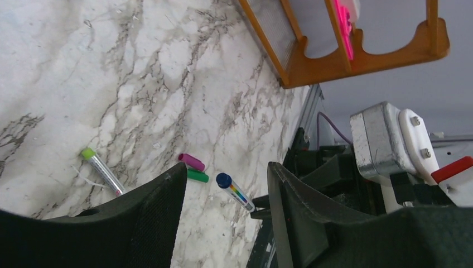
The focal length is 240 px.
Would the gripper's fingertips need to travel more than 0.1 meters in a straight line to reach the magenta cap at pixel (192,162)? Reply YES or NO.
YES.
To line up with the green cap at pixel (87,153), should the gripper sidestep left or right?
Left.
Seen from the wrist camera, is moving the blue cap at pixel (223,178) toward the green cap at pixel (87,153) a move to the right or to the left?
Left.
Quick one: is the blue cap at pixel (223,178) closer to the lens than the magenta cap at pixel (192,162), or farther?
Closer.
If the gripper moves 0.075 meters straight forward, do its fingertips overshoot the position level with the green cap at pixel (87,153)? Reply YES or NO.
YES.
